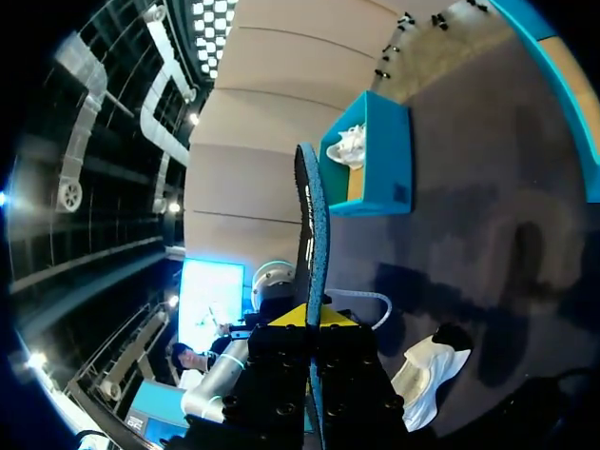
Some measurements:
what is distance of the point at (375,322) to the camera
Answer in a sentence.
From the lens, the point at (375,322) is about 0.50 metres away.
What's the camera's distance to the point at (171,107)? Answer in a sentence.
Relative to the camera, the point at (171,107) sits at a depth of 4.00 metres.
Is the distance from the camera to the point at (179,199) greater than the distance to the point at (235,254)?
yes
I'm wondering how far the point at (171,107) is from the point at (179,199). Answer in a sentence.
The real-world distance between the point at (179,199) and the point at (171,107) is approximately 2.82 metres.
